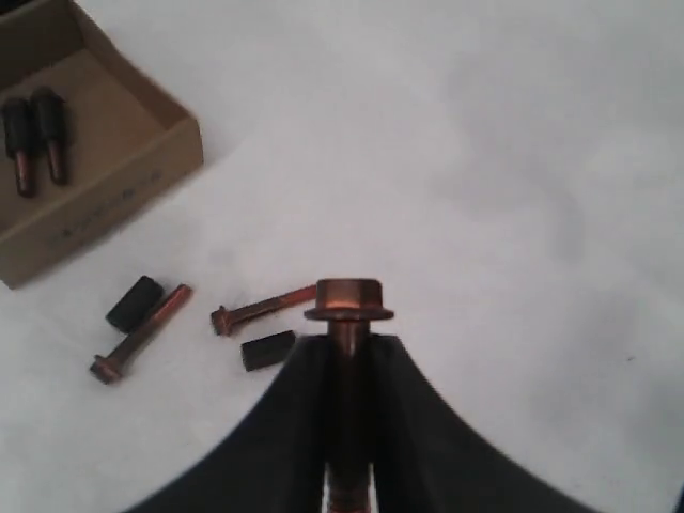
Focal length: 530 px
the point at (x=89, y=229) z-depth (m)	0.349
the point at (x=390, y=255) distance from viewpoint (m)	0.397
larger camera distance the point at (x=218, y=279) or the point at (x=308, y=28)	point at (x=308, y=28)
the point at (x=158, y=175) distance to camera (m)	0.365
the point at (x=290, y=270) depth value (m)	0.378
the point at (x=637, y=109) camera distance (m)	0.519
